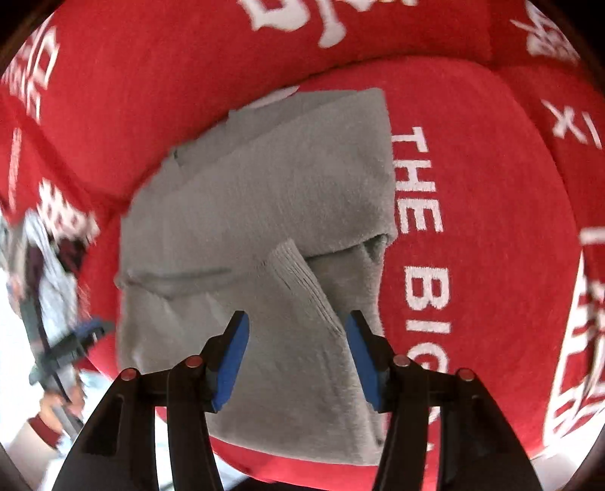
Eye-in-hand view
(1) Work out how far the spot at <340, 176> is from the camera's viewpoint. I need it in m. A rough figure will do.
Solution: It's roughly 0.18 meters from the lens.
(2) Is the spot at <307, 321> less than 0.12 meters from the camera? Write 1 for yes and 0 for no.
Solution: 0
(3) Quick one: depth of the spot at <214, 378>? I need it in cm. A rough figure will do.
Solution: The spot at <214, 378> sits about 7 centimeters away.
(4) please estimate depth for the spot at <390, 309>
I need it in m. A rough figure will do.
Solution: It's about 0.16 meters away.
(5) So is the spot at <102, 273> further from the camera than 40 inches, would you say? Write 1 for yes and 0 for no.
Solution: 0
